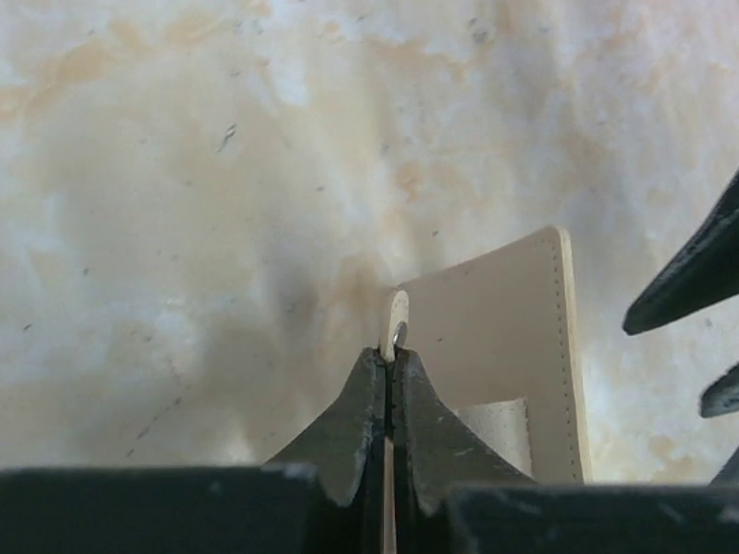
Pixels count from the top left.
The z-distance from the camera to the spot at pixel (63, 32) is 15.2 centimeters.
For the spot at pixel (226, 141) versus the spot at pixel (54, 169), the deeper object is the spot at pixel (226, 141).
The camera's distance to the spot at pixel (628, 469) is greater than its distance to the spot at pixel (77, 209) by 13.9 centimeters.
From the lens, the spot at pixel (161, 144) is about 16.3 centimeters away.
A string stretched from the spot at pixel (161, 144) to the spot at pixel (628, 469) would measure 25.8 centimeters.
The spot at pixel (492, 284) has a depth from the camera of 15.3 centimeters.
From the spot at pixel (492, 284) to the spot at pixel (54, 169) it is 11.2 centimeters.
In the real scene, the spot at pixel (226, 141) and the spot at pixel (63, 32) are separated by 4.8 centimeters, point to point.
